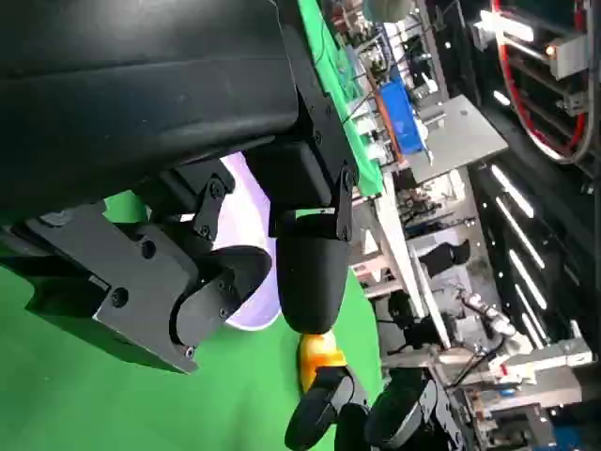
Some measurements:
Q: Pixel 409,33 — depth in m? Roughly is fine. Tell me briefly.
A: 5.6 meters or so.
Q: Quick one: depth of pixel 562,76 in m? Roughly is fine. Tell me briefly.
A: 4.2 meters, roughly.
Q: Please tell me the depth of pixel 513,270 as seen from the camera. [m] Roughly is fine. Answer in a sentence.
A: That's 5.6 meters.
Q: Nearer to camera: pixel 313,376, or pixel 367,387? Tell me briefly.
A: pixel 313,376
